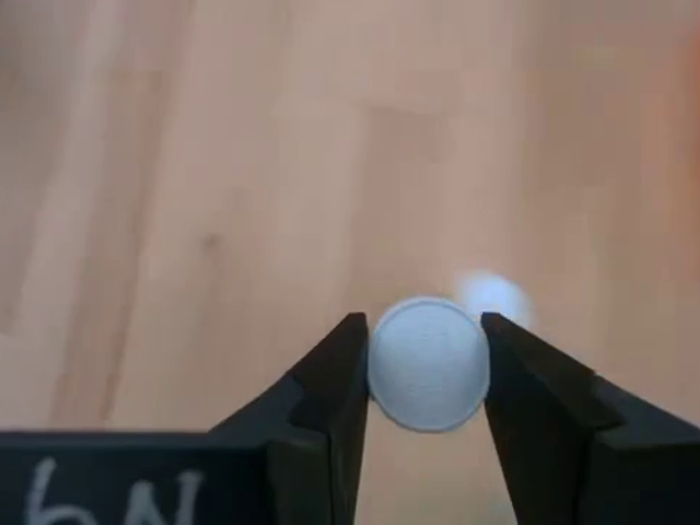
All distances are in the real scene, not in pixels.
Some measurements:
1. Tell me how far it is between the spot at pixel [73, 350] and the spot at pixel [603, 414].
21.0 cm.
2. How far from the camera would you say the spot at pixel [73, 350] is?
20.6 cm.
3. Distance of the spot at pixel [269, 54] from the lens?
23.8 cm.
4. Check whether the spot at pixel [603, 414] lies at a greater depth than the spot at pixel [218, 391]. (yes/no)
No.
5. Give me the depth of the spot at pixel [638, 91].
26.7 cm.
